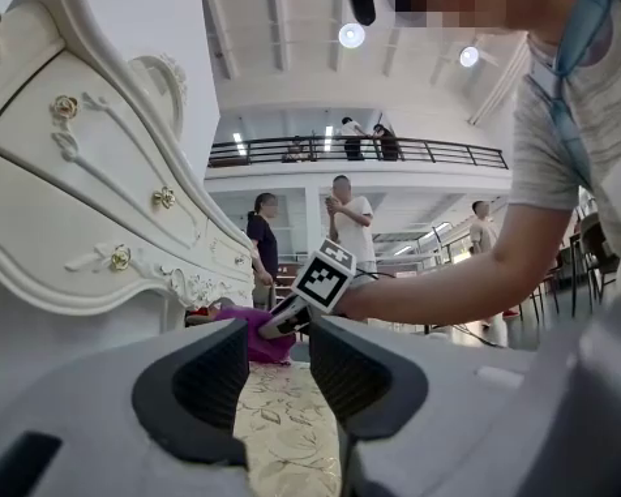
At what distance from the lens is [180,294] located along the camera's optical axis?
0.30 metres

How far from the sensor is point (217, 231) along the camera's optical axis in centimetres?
47.7

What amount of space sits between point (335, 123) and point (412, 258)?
429.0cm

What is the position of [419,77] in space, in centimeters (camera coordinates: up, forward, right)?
(387.7, 340.0, 275.2)

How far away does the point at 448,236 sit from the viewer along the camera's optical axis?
218.22 inches

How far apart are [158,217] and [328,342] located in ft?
0.88

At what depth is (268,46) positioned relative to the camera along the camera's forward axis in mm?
2717

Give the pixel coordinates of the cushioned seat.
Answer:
[286, 441]

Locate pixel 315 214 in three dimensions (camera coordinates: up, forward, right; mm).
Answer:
(536, 3088, 78)

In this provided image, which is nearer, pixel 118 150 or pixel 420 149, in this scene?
pixel 118 150

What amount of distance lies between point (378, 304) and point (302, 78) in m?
5.17

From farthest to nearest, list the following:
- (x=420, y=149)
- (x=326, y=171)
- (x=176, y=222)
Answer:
(x=420, y=149)
(x=326, y=171)
(x=176, y=222)

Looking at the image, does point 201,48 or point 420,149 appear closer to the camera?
point 201,48

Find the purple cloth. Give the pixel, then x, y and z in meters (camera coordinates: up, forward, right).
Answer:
(260, 330), at (-0.144, 0.324, -0.083)

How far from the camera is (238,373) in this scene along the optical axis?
10.1 cm

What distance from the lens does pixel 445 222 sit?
526.5cm

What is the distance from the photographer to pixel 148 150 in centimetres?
17.3

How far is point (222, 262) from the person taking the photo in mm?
506

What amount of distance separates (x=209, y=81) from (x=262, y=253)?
144.1 centimetres
